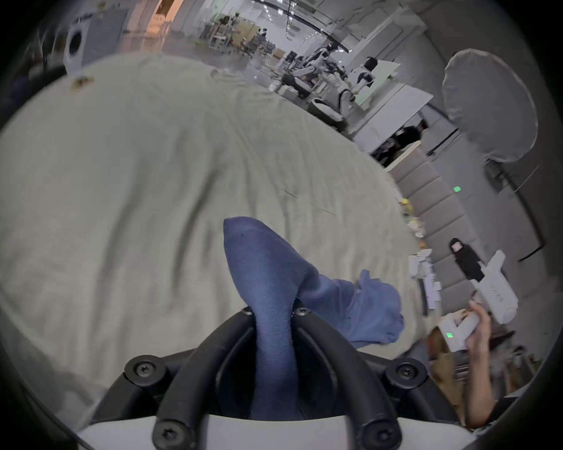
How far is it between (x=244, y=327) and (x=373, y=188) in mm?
850

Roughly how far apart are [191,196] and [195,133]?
17.7 centimetres

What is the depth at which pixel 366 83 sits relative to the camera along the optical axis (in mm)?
1805

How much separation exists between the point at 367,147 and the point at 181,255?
3211 millimetres

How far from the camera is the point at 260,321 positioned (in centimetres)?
8.4

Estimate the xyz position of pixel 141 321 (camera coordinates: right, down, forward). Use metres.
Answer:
(-0.153, 0.108, 0.132)

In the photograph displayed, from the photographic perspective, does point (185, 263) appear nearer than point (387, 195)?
Yes

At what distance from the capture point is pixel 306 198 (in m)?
0.402

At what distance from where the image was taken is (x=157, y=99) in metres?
0.301

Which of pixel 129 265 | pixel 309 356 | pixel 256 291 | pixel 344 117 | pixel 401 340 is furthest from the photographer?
pixel 344 117

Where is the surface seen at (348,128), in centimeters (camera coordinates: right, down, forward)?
(150.4, -214.8, 335.6)

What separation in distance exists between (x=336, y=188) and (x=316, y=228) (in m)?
0.220

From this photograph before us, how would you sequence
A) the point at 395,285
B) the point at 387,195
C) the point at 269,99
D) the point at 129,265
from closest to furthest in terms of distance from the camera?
the point at 129,265
the point at 395,285
the point at 269,99
the point at 387,195

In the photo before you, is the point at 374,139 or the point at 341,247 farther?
the point at 374,139

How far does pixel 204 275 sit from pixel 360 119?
4029 mm

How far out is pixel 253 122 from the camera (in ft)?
1.533

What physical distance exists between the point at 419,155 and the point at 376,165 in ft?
1.181

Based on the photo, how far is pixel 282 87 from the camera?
246.2cm

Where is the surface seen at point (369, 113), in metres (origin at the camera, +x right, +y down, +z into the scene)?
(1.812, -2.288, 2.808)

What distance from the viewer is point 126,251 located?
0.157 metres

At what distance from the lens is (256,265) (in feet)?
0.345

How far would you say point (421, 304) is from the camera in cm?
50.9

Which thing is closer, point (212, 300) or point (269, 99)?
point (212, 300)
